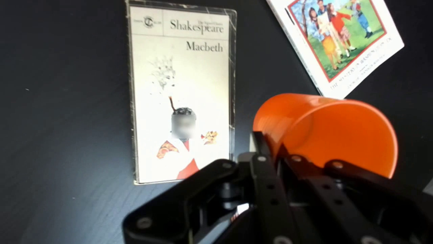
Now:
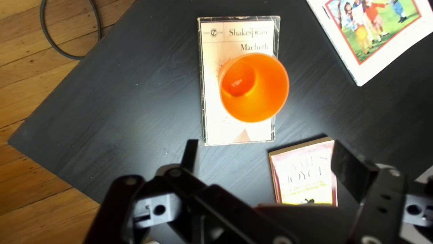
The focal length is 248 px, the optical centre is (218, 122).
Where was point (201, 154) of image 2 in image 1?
[129, 198]
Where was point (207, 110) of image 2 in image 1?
[137, 131]
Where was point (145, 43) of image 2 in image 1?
[44, 29]
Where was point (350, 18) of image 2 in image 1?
[316, 26]
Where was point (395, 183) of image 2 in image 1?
on the gripper
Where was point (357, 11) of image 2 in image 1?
[323, 19]
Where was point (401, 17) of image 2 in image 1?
[367, 32]
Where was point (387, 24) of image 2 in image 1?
[354, 38]
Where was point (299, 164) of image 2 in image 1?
hidden
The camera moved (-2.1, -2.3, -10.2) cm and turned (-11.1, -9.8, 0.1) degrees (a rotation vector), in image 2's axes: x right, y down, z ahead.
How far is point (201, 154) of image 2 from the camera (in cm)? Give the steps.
Match in image 1: (129, 198)
Lens distortion: small
Corrected for the turn = (129, 198) rotated by (11.1, 9.8, -0.1) degrees = (177, 146)
Shift in x = 177 - 201 = -24 px
Pixels from centre = 177 - 218 = -41 px
Depth = (focal length * move right - pixels from centre * move ahead) / shift = (248 * (-2.1) - (-41) * (-10.2)) / (-24) = (-520.8 - 418.2) / (-24) = -939 / (-24) = 39.1 cm
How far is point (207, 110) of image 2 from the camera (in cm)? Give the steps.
Match in image 1: (137, 131)
Lens distortion: small
Corrected for the turn = (137, 131) rotated by (11.1, 9.8, -0.1) degrees = (181, 83)
Shift in y = 83 - 110 = -27 px
Pixels from centre = 83 - 122 = -39 px
Depth = (focal length * move down - pixels from centre * move ahead) / shift = (248 * (-2.3) - (-39) * (-10.2)) / (-27) = (-570.4 - 397.8) / (-27) = -968.2 / (-27) = 35.9 cm
